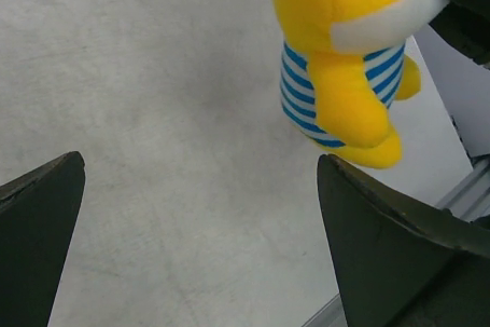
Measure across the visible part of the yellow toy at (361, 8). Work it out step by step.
True size ≈ 8.1 cm
Edges: (275, 8), (442, 8)
Size in pixels = 442 - 275 = 167 px
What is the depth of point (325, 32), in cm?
19.5
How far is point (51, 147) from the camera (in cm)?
32.8
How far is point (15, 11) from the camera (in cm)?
34.4
